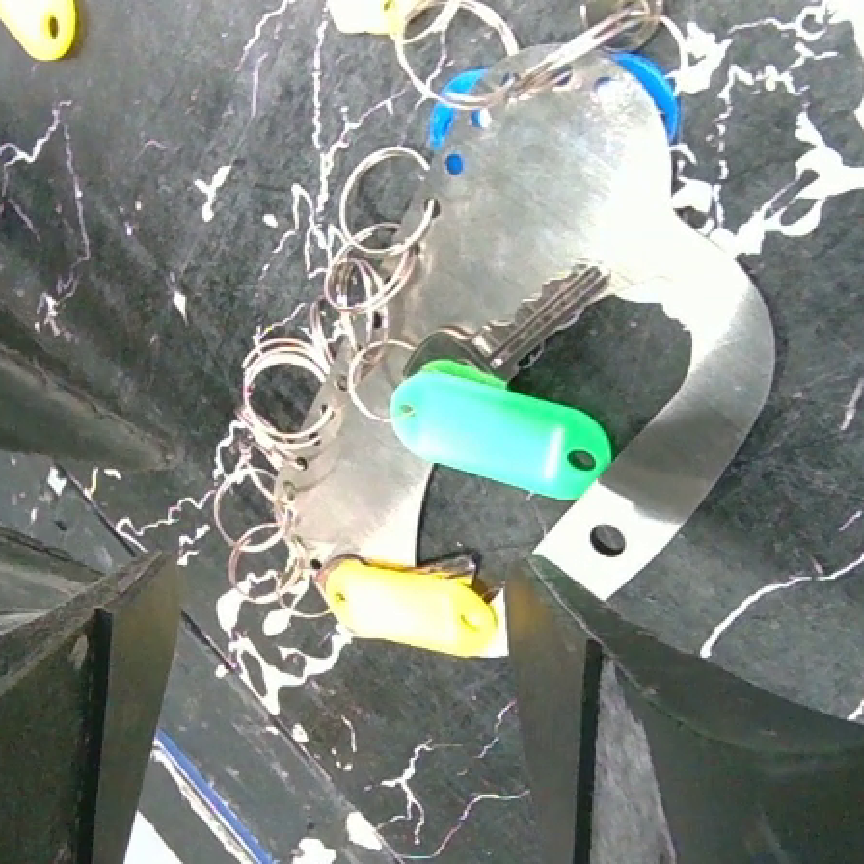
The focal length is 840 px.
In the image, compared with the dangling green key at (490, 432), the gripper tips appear lower.
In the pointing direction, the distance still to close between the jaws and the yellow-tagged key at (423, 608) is 2.8 cm.
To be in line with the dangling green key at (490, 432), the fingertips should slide 3.2 cm right.
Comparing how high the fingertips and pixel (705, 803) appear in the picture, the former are higher.
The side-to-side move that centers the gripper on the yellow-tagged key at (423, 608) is 1.9 cm right.
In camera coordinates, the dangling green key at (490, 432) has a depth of 17.8 cm.
